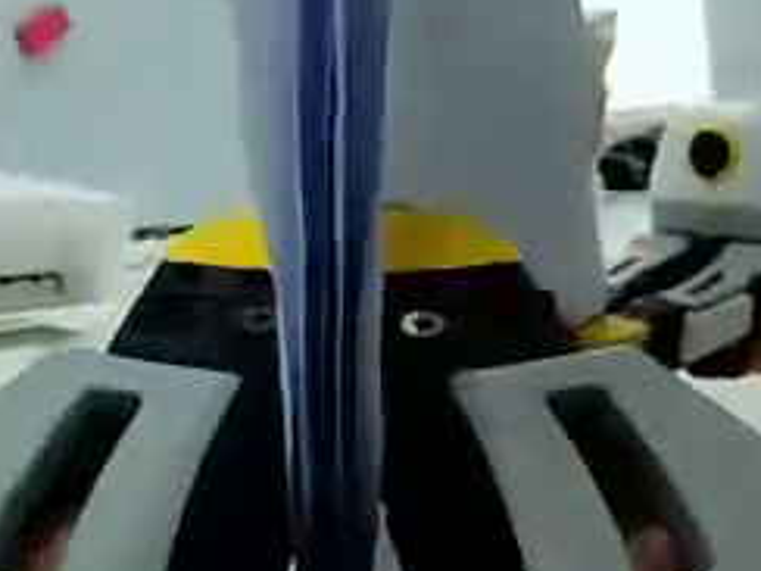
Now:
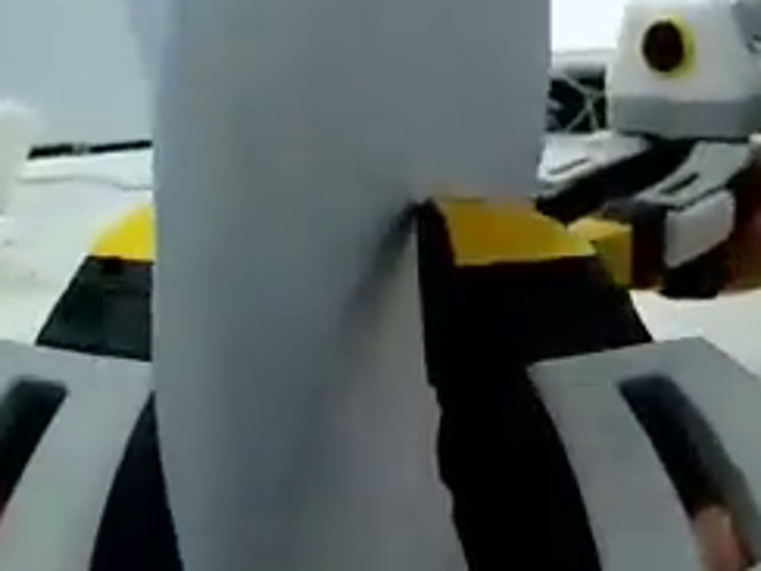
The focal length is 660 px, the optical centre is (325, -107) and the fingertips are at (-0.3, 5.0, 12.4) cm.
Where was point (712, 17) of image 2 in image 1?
[755, 124]
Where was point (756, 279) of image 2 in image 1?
out of view
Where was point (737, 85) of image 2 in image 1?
out of view
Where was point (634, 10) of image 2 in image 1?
[681, 119]
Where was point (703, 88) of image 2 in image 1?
[744, 192]
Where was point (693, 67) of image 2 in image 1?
[736, 171]
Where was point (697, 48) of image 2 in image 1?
[740, 154]
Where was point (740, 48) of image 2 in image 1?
out of view
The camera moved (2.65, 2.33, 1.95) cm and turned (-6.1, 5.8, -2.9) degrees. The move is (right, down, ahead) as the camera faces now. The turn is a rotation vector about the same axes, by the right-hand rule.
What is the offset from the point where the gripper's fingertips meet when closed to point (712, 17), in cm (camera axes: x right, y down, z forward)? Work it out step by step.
Match in image 1: (755, 124)
Lens distortion: too large to triangulate
Depth by eye ≈ 24.2 cm
Right of the camera ≈ 16.4 cm
Down from the camera ≈ 5.3 cm
From the fingertips = (right, down, depth) − fingertips = (16.4, 5.3, 24.2) − (-0.3, 5.0, 12.4) = (16.7, 0.3, 11.8) cm
Between the fingers? no
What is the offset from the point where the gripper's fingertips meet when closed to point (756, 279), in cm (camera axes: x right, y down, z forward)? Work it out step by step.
Match in image 1: out of view, so can't triangulate
Depth by eye ≈ 22.3 cm
Right of the camera ≈ 20.5 cm
Down from the camera ≈ 18.4 cm
From the fingertips = (right, down, depth) − fingertips = (20.5, 18.4, 22.3) − (-0.3, 5.0, 12.4) = (20.8, 13.4, 9.9) cm
Between the fingers? no
